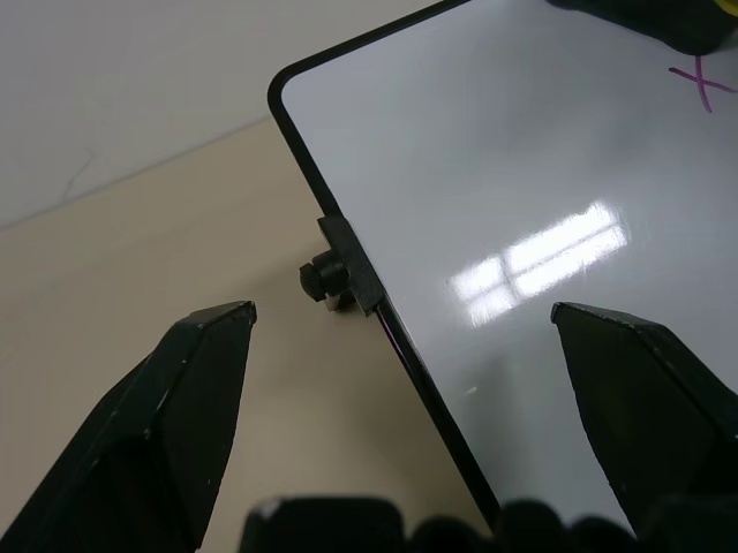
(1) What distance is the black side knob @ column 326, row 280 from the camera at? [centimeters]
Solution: 14.3 cm
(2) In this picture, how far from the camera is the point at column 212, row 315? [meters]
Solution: 0.087 m
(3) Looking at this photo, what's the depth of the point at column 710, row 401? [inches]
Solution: 2.5 in
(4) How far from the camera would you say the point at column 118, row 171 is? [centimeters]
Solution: 38.0 cm
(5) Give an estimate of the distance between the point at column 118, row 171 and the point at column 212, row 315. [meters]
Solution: 0.359 m
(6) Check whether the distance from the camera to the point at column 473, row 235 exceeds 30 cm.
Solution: no
